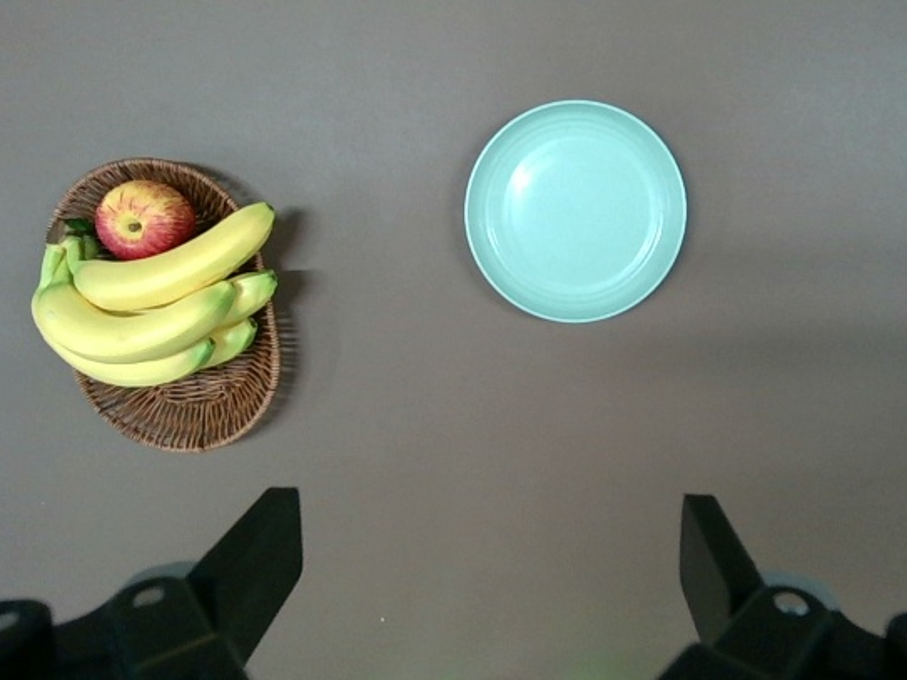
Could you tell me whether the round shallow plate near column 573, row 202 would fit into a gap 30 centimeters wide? Yes.
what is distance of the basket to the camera Roughly 63.5 centimeters.
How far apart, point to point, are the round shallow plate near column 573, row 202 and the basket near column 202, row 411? Roughly 41.7 centimeters.
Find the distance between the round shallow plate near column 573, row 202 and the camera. Roughly 59.9 centimeters.
